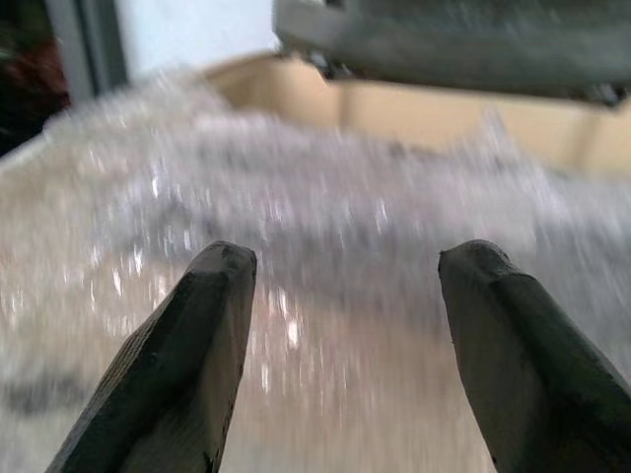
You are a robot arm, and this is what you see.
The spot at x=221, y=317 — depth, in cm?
Approx. 6.8 centimeters
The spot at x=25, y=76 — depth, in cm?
Approx. 88.8 centimeters
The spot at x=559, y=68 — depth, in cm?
Approx. 34.1 centimeters
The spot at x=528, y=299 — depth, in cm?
Approx. 6.9 centimeters
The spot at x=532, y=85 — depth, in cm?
Approx. 35.7 centimeters
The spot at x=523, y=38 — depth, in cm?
Approx. 33.8 centimeters
